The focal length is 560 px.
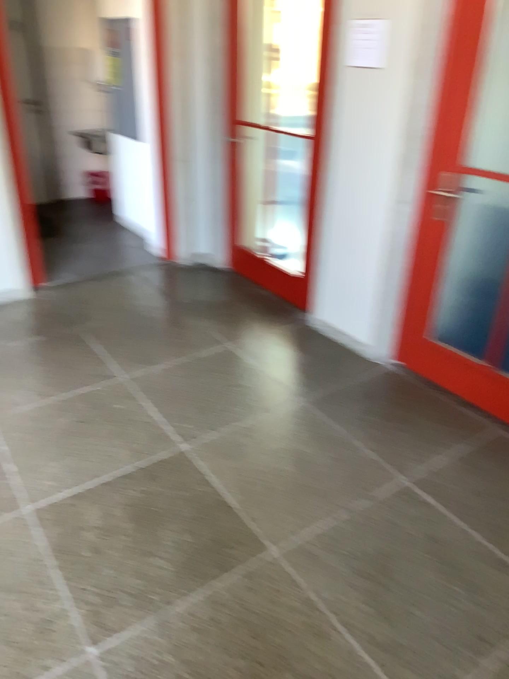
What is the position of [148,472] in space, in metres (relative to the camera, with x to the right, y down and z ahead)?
(-0.44, 0.58, 2.35)

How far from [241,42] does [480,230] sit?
2.19 meters

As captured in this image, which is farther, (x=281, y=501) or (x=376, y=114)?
(x=376, y=114)

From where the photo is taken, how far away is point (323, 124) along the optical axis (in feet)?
10.2

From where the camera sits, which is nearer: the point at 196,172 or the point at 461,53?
the point at 461,53

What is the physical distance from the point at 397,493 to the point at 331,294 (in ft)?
4.88

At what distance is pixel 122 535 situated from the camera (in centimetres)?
205

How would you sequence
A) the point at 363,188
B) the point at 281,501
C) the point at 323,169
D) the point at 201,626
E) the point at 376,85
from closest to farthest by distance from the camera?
the point at 201,626
the point at 281,501
the point at 376,85
the point at 363,188
the point at 323,169

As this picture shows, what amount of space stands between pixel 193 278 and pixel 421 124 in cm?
213

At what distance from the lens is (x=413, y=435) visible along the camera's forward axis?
2604mm

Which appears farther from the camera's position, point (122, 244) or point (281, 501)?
point (122, 244)

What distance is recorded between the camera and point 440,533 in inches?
82.0

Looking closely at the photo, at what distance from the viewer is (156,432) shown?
2588mm

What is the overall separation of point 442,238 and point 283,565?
5.73 ft

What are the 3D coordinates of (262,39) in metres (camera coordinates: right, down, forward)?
(0.06, -1.92, 3.71)

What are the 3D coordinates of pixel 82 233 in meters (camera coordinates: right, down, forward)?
(-1.49, -0.86, 4.91)

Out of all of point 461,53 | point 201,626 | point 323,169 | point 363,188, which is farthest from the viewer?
point 323,169

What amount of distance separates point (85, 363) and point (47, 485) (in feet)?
3.19

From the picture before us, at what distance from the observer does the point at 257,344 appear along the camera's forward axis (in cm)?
335

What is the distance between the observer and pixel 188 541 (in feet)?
6.65

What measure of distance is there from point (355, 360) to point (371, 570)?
1448 millimetres

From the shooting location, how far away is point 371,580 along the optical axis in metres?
1.89

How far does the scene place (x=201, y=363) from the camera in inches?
124
